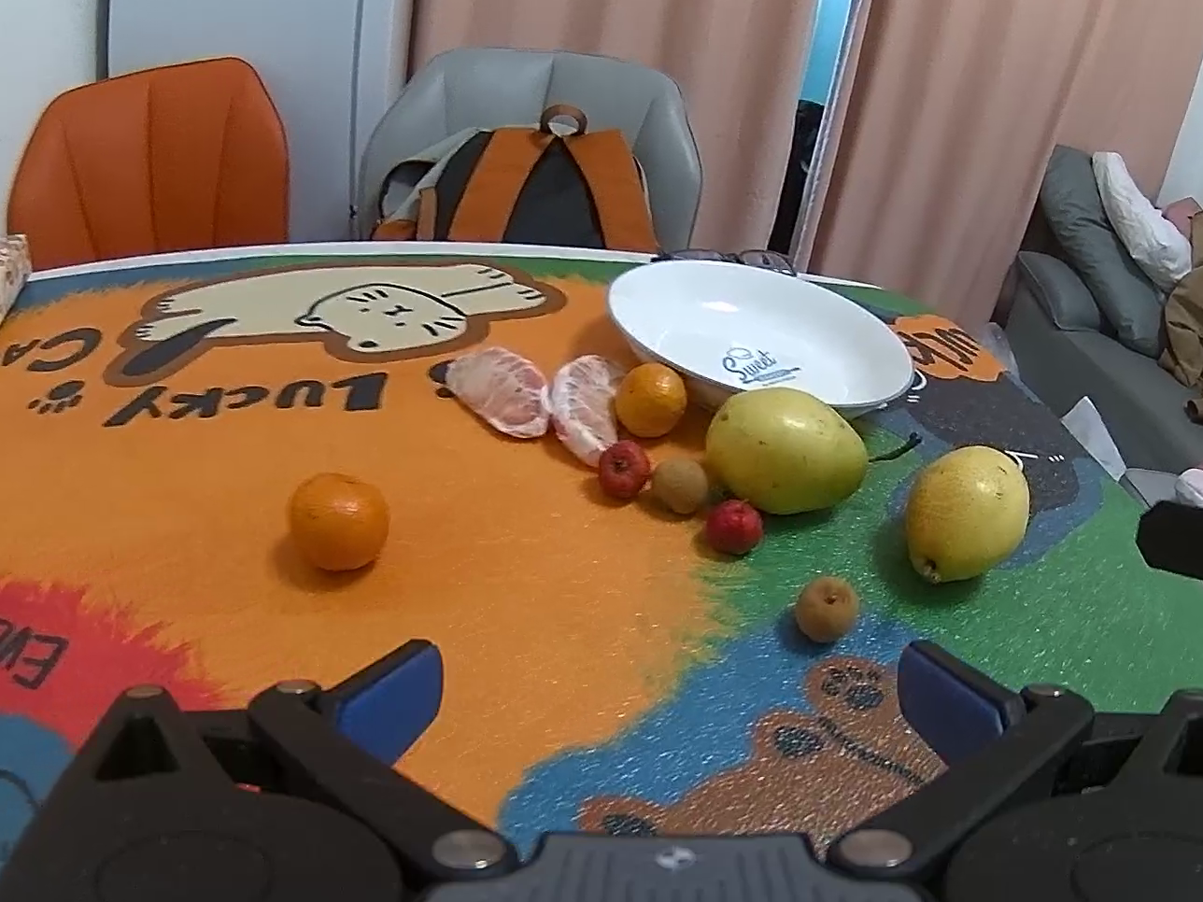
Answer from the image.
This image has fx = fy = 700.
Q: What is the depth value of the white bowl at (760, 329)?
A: 504 millimeters.
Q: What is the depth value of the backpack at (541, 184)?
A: 801 millimeters.
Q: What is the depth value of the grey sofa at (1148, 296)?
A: 1726 millimeters.
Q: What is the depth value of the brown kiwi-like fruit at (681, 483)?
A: 326 millimeters.
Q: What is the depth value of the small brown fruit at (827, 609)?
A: 273 millimeters.
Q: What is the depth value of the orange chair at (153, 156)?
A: 760 millimeters.
